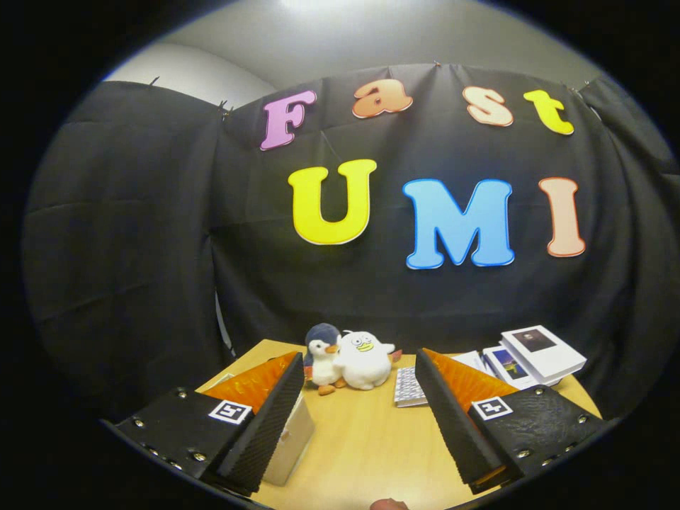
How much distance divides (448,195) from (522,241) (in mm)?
290

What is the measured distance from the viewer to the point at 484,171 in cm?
58.1

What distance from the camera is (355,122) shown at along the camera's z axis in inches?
28.18

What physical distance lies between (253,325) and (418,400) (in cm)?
77.2

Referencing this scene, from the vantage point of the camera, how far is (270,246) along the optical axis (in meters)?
0.867

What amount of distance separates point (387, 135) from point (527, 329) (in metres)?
0.862

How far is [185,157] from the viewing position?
0.733m

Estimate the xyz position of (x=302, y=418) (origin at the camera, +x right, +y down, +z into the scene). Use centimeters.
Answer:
(-8.5, 37.7, 35.5)

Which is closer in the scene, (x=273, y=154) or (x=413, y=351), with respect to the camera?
(x=413, y=351)

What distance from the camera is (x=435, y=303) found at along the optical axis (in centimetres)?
67.7

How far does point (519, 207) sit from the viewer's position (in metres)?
0.548

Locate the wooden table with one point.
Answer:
[367, 439]

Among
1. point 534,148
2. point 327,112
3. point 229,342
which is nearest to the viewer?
point 534,148

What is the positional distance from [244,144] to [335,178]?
52.1 cm

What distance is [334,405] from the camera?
0.492 m

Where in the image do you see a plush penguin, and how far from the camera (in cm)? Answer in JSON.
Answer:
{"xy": [323, 354], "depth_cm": 55.8}

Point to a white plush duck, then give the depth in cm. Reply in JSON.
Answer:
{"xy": [363, 360], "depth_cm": 55.3}

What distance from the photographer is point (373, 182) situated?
71.3 centimetres

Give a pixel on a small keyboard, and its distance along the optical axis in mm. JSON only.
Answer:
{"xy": [409, 388], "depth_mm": 484}

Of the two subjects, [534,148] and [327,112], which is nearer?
[534,148]

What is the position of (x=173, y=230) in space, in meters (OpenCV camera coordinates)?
(-0.673, -0.119, 0.756)
